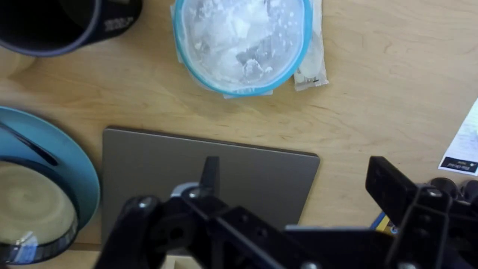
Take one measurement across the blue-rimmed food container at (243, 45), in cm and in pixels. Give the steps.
Actual size ≈ 15.2 cm
Edge pixels: (176, 49), (307, 49)
Apparent size = 307 − 176 = 131 px
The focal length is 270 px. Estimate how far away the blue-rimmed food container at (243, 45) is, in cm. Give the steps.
Distance = focal length × actual size / apparent size = 270 × 15.2 / 131 = 31.3 cm
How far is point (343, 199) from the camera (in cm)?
54.2
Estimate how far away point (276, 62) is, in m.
0.335
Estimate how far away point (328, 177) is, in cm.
51.6
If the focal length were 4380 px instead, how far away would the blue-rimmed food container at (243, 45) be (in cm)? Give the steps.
Distance = focal length × actual size / apparent size = 4380 × 15.2 / 131 = 508.2 cm
